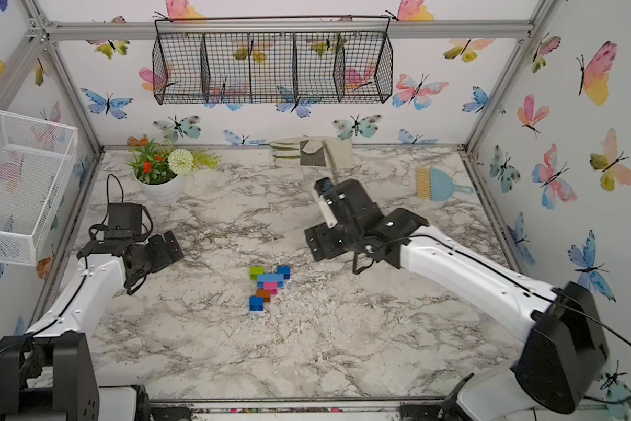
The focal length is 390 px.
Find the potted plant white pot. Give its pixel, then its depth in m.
(160, 169), 0.993 m
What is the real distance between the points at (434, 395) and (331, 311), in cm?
25.8
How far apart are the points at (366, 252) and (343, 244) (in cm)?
8.5
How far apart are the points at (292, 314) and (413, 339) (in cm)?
26.9
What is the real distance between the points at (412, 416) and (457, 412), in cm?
12.6
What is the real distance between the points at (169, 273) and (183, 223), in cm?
15.2
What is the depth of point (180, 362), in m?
0.836
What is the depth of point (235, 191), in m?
1.129
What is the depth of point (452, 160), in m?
1.213
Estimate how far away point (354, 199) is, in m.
0.634
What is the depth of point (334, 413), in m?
0.775
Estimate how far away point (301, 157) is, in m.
1.193
